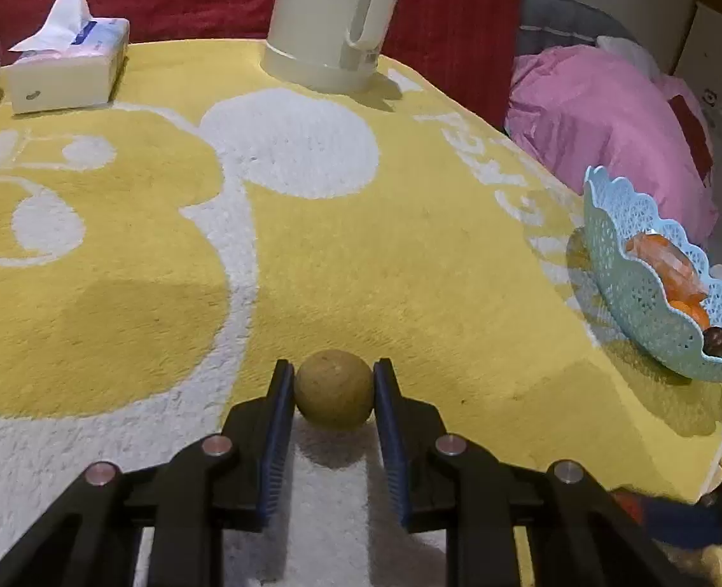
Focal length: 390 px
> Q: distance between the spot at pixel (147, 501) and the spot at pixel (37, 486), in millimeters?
around 72 mm
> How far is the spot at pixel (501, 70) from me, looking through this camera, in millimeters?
around 1041 mm
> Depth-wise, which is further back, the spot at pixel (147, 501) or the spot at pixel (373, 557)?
the spot at pixel (373, 557)
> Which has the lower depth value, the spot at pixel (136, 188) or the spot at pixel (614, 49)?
the spot at pixel (136, 188)
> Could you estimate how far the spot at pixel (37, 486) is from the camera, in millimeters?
around 87 mm
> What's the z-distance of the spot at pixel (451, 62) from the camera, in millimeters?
around 944 mm
